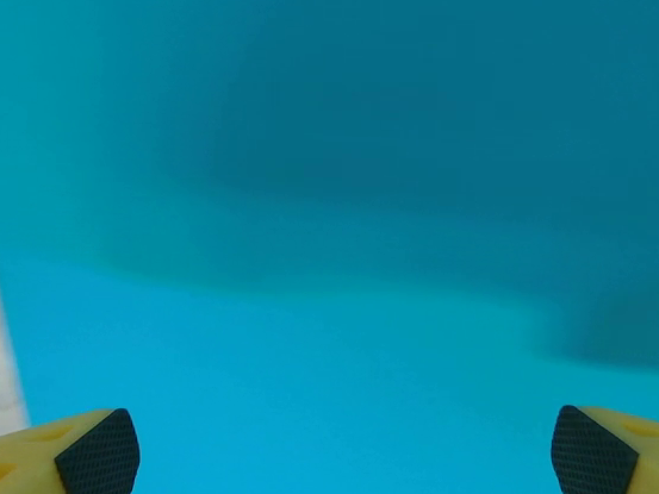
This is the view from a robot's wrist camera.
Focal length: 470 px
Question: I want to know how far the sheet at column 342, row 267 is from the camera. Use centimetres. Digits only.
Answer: 10.9

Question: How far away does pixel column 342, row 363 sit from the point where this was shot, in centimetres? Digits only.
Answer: 11.9

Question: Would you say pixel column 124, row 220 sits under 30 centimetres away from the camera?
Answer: Yes

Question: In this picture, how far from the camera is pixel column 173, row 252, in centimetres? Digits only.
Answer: 11.8

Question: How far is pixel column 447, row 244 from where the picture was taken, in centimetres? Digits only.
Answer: 10.2

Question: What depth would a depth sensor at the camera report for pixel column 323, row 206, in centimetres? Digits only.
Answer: 10.5

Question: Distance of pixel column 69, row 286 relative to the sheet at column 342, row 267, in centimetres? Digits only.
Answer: 7.7

